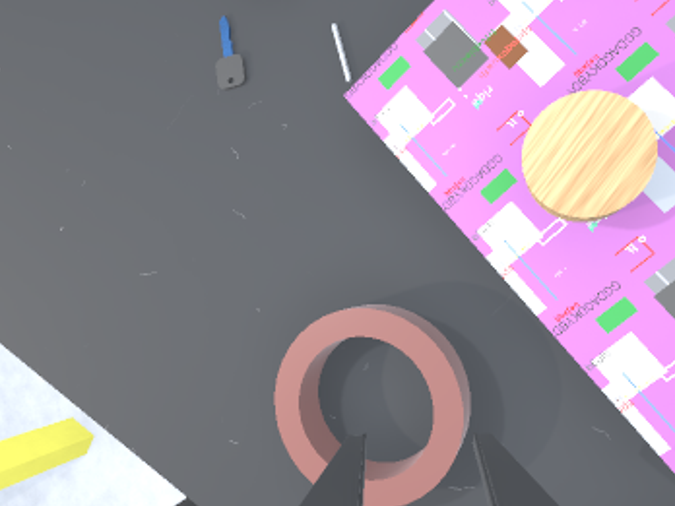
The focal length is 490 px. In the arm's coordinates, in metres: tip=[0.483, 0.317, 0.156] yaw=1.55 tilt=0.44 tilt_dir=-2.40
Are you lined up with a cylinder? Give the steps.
Cylinder: at (588, 156)
Spot straight below the gripper: (472, 365)
Offset right in the picture: about 0.055 m
Offset up in the picture: about 0.099 m
Picture right, in the arm's axes = (cos(yaw), sin(yaw)) = (cos(1.55), sin(1.55)) = (0.021, 1.000)
Picture up, in the arm's axes = (-sin(yaw), cos(yaw)) = (-1.000, 0.021)
Move = offset right * picture right + offset up * picture up = 0.055 * (0.021, 1.000) + 0.099 * (-1.000, 0.021) = (-0.098, 0.057) m
New position = tip + move = (0.483, 0.317) + (-0.098, 0.057) = (0.385, 0.374) m
Distance to move = sqrt((-0.098)^2 + 0.057^2) = 0.113 m
Lined up (within 0.02 m)? 0.113 >= 0.02, so no
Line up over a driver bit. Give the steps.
Driver bit: at (342, 53)
Spot straight below the gripper: (472, 365)
Offset right in the picture: about -0.074 m
Offset up in the picture: about 0.178 m
Picture right, in the arm's axes = (cos(yaw), sin(yaw)) = (cos(1.55), sin(1.55)) = (0.021, 1.000)
Picture up, in the arm's axes = (-sin(yaw), cos(yaw)) = (-1.000, 0.021)
Move = offset right * picture right + offset up * picture up = -0.074 * (0.021, 1.000) + 0.178 * (-1.000, 0.021) = (-0.180, -0.070) m
New position = tip + move = (0.483, 0.317) + (-0.180, -0.070) = (0.303, 0.247) m
Distance to move = sqrt((-0.180)^2 + (-0.070)^2) = 0.193 m
Already lined up (within 0.02 m)? 0.193 >= 0.02, so no
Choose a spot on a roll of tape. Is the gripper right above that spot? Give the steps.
Roll of tape: at (315, 431)
Spot straight below the gripper: (472, 365)
Offset right in the picture: about -0.088 m
Offset up in the picture: about -0.039 m
Picture right, in the arm's axes = (cos(yaw), sin(yaw)) = (cos(1.55), sin(1.55)) = (0.021, 1.000)
Picture up, in the arm's axes = (-sin(yaw), cos(yaw)) = (-1.000, 0.021)
Move = offset right * picture right + offset up * picture up = -0.088 * (0.021, 1.000) + (-0.039) * (-1.000, 0.021) = (0.037, -0.089) m
New position = tip + move = (0.483, 0.317) + (0.037, -0.089) = (0.520, 0.228) m
Distance to move = sqrt(0.037^2 + (-0.089)^2) = 0.096 m
Lined up (within 0.02 m)? 0.096 >= 0.02, so no
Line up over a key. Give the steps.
Key: at (229, 61)
Spot straight below the gripper: (472, 365)
Offset right in the picture: about -0.149 m
Offset up in the picture: about 0.183 m
Picture right, in the arm's axes = (cos(yaw), sin(yaw)) = (cos(1.55), sin(1.55)) = (0.021, 1.000)
Picture up, in the arm's axes = (-sin(yaw), cos(yaw)) = (-1.000, 0.021)
Move = offset right * picture right + offset up * picture up = -0.149 * (0.021, 1.000) + 0.183 * (-1.000, 0.021) = (-0.186, -0.145) m
New position = tip + move = (0.483, 0.317) + (-0.186, -0.145) = (0.297, 0.172) m
Distance to move = sqrt((-0.186)^2 + (-0.145)^2) = 0.236 m
Already lined up (within 0.02 m)? 0.236 >= 0.02, so no
